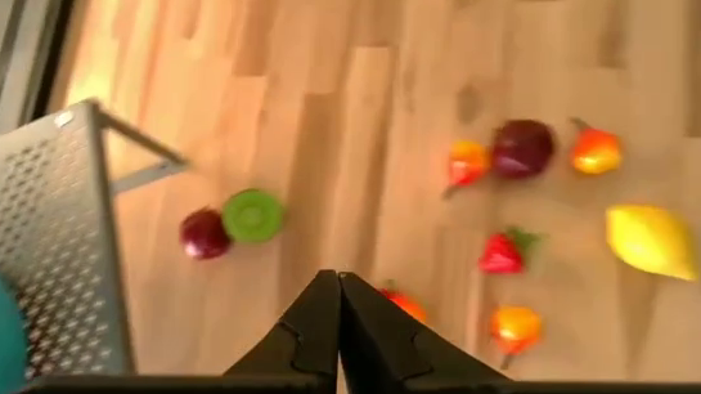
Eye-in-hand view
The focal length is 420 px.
Please report the distance between the fingertips and the red strawberry at (502, 260). (in centimeters) About 25 centimetres.
How long is a straight line from the fingertips to the pear-shaped fruit at (647, 233)? (in centimeters) Something like 29 centimetres.
